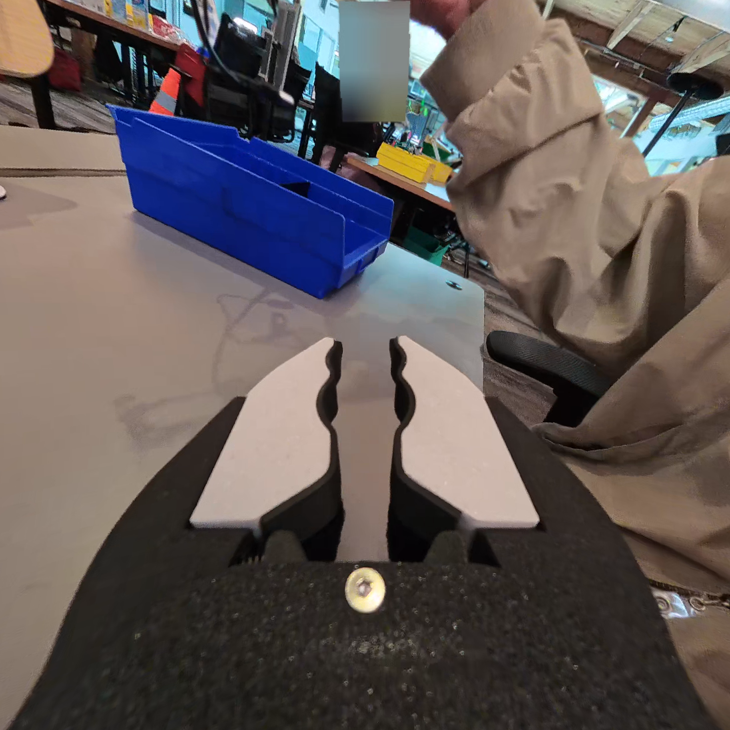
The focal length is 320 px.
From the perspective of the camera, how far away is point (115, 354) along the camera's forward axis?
228 millimetres

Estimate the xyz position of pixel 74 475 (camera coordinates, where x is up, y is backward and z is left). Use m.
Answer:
(-0.055, -0.163, 0.145)

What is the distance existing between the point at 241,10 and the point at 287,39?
5.242m

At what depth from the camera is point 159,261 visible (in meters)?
0.336

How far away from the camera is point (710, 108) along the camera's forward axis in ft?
14.036

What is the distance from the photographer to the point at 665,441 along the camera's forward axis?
26.9 centimetres

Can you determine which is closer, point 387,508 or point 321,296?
point 387,508

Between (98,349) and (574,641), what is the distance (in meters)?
0.285

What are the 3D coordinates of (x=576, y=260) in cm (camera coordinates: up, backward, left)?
(9.5, -29.1, -19.2)

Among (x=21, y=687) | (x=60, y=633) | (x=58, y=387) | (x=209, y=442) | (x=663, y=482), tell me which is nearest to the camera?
(x=60, y=633)

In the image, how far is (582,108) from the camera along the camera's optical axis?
264 mm

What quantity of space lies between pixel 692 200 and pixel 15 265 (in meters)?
0.565

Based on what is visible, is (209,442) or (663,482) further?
(663,482)

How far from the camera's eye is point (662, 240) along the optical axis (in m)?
0.272

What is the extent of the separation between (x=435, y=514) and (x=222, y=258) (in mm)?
404

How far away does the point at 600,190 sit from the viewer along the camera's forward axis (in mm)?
275

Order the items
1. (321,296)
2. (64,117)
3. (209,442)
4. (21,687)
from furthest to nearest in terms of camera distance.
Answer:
(64,117)
(321,296)
(21,687)
(209,442)

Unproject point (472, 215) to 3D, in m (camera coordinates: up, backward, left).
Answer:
(0.158, -0.339, -0.113)

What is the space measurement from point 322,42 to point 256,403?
6.790 meters

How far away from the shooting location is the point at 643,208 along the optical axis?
272mm

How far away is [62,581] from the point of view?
0.434ft

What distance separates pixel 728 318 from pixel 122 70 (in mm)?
5997

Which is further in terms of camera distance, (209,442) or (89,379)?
(89,379)
